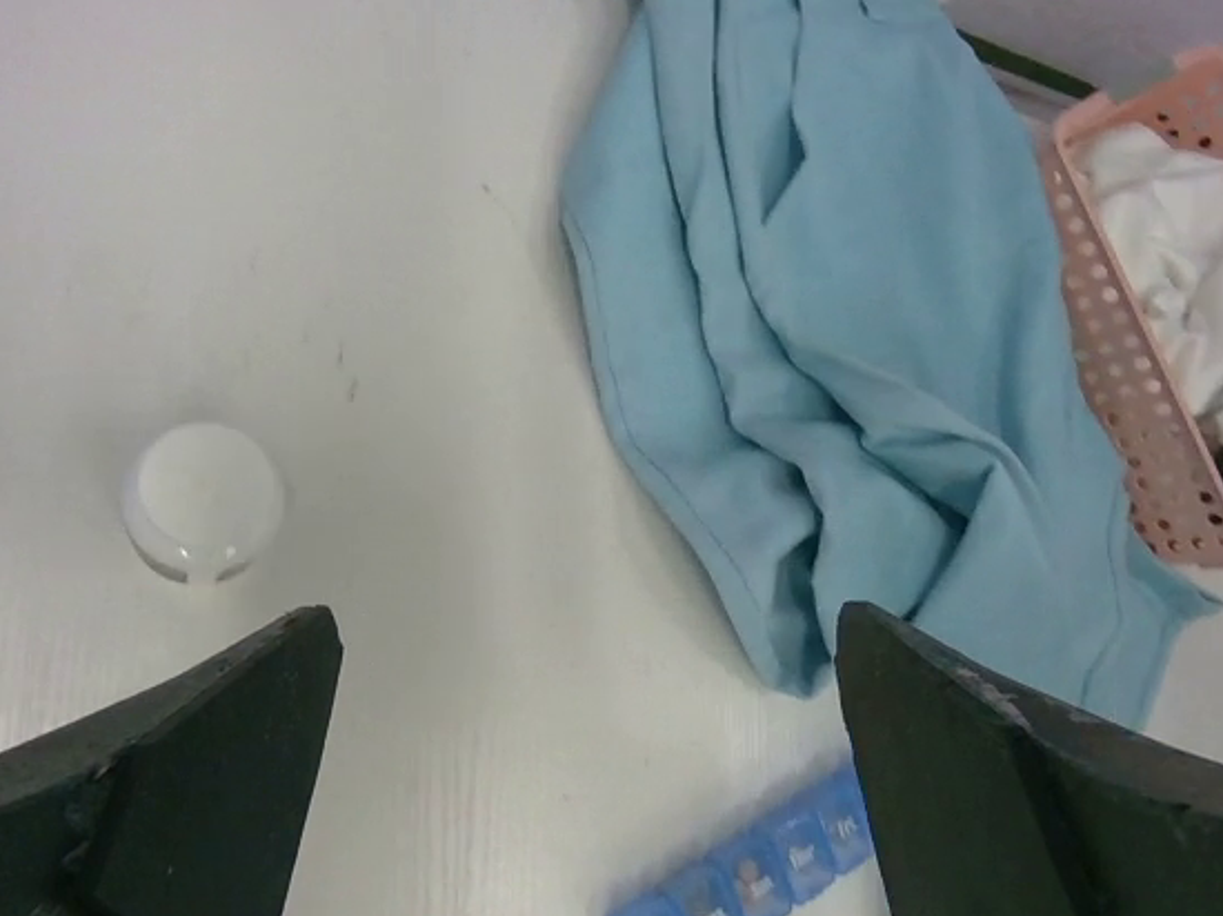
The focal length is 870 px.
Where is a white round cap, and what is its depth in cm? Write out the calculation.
Position in the image: (205, 496)
Endpoints: (148, 561), (256, 442)
Size in pixels = √((256 − 148)² + (561 − 442)²) = 161 px
Actual size ≈ 5.1 cm
Depth = focal length × actual size / size in pixels = 870 × 5.1 / 161 = 27.6 cm
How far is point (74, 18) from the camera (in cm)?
34.2
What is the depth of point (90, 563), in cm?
32.0
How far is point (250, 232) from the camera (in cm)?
36.1
